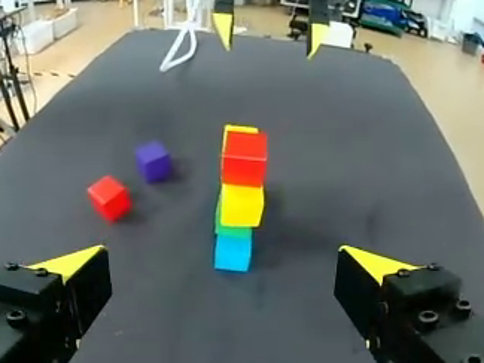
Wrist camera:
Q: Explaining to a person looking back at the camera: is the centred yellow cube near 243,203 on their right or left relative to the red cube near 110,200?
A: left
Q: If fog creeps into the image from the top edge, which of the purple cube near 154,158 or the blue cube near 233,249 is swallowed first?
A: the purple cube
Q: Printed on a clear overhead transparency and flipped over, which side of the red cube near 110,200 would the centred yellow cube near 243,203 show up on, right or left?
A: left
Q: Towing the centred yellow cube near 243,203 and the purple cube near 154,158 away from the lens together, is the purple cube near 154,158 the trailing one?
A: no
